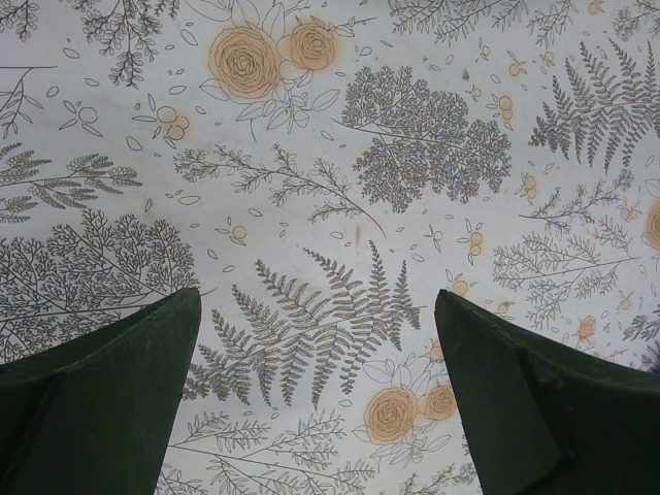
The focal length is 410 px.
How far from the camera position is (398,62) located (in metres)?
0.250

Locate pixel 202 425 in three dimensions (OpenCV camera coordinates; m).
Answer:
(-0.069, 0.101, 0.232)

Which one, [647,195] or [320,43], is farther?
[647,195]

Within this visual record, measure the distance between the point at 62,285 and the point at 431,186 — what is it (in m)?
0.221

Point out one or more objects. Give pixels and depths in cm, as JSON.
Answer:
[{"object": "bare cloth", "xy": [340, 155], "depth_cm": 24.3}]

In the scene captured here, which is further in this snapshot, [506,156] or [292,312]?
[506,156]

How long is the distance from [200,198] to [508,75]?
0.735 feet

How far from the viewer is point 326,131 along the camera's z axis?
0.784 ft

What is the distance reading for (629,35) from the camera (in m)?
0.310

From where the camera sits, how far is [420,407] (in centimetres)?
28.0

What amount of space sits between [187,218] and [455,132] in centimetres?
17.9

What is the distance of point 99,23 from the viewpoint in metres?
0.196

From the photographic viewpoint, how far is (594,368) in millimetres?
78

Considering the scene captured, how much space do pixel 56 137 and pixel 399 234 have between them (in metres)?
0.197

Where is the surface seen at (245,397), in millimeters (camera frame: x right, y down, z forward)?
(-45, 87, 239)

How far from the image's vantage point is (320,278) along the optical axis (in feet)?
0.810

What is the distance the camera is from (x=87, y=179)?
0.201 metres
